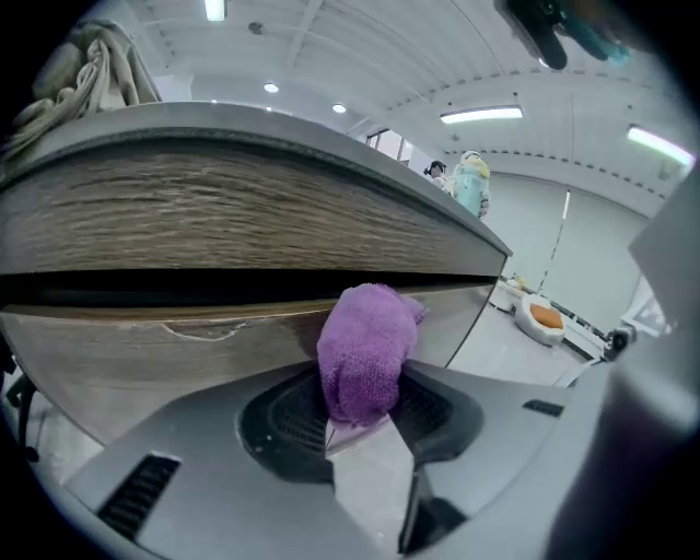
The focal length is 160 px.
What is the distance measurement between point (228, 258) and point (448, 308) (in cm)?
25.4

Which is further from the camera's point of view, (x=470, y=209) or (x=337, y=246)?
(x=470, y=209)

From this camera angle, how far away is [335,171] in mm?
71

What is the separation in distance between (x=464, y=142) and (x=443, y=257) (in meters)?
4.26

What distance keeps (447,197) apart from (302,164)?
115 mm

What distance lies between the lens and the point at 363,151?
0.07 meters

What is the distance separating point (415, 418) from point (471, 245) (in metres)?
0.20

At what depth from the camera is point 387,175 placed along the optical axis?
0.08 meters

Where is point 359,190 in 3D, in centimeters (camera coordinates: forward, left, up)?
(8.2, -0.3, 4.7)

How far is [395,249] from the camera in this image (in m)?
0.13

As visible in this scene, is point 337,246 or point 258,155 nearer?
point 258,155

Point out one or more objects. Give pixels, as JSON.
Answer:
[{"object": "cabinet door", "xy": [142, 351]}]

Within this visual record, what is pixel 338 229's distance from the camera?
0.285ft

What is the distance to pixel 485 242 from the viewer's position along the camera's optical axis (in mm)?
196

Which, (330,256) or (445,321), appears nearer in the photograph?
(330,256)

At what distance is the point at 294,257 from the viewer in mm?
85

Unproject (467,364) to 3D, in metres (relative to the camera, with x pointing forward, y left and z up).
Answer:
(0.980, -0.825, -0.615)

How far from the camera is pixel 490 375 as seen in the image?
88.7 centimetres
